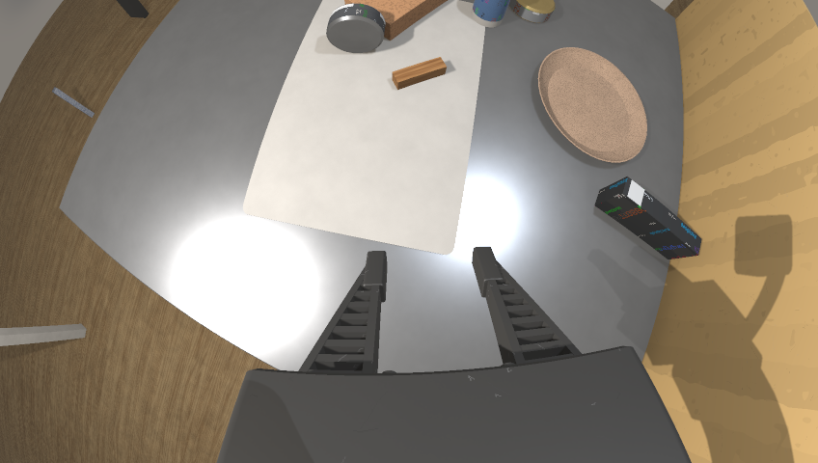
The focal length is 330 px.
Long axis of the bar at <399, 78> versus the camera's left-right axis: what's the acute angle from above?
25°.
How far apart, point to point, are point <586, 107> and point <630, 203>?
18.8 cm.
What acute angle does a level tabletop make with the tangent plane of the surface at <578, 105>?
0°.
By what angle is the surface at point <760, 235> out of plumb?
0°.
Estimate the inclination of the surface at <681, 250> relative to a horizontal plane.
90°.
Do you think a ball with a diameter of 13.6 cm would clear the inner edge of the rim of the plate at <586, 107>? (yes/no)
Yes.
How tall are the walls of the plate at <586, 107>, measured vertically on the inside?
2.1 cm.
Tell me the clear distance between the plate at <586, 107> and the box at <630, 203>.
3.8 cm.
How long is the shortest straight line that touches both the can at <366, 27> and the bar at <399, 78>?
5.3 cm.
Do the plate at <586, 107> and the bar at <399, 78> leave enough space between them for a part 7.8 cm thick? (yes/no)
Yes.
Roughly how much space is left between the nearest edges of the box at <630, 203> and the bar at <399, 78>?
29.4 cm.
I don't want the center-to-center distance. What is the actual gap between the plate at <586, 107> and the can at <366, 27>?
24.0 cm.
